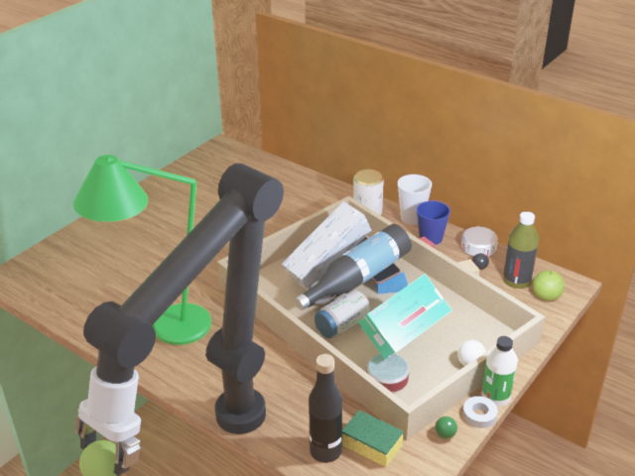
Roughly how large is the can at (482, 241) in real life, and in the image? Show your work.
Physical size: about 8.2 cm
Opposite edges: (461, 240), (496, 242)
Size in the image = sqrt((496 - 461)^2 + (242 - 240)^2) = 35 px
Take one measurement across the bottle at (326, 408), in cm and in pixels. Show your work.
Physical size: about 5.7 cm
Opposite edges: (309, 408), (341, 408)
Size in the image = 341 - 309 = 32 px
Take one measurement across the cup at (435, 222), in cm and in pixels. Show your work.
Physical size: about 6.9 cm
Opposite edges: (418, 218), (446, 225)
Size in the image = sqrt((446 - 418)^2 + (225 - 218)^2) = 29 px
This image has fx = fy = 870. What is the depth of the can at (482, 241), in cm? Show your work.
Distance = focal length * physical size / size in the image = 870 * 8.2 / 35 = 203.8 cm
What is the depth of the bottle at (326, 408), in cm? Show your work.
Distance = focal length * physical size / size in the image = 870 * 5.7 / 32 = 155.0 cm
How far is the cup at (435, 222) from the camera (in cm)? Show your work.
Distance = focal length * physical size / size in the image = 870 * 6.9 / 29 = 207.0 cm
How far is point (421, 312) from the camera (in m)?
1.74
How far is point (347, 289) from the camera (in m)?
1.86
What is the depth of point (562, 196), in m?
2.20
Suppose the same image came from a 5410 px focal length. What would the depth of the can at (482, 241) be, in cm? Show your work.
Distance = focal length * physical size / size in the image = 5410 * 8.2 / 35 = 1267.5 cm
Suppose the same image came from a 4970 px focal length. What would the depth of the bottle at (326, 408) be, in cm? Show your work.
Distance = focal length * physical size / size in the image = 4970 * 5.7 / 32 = 885.3 cm
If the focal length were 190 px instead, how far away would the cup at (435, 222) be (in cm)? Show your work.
Distance = focal length * physical size / size in the image = 190 * 6.9 / 29 = 45.2 cm
